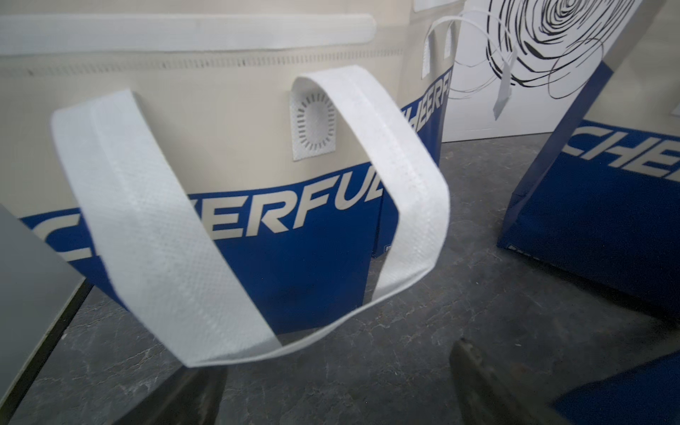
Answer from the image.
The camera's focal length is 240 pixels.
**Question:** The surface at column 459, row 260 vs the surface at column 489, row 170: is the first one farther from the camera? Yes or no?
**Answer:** no

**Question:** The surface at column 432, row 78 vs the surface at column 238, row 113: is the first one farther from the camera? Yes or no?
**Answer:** yes

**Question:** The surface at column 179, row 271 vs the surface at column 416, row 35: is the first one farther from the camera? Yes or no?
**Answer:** no

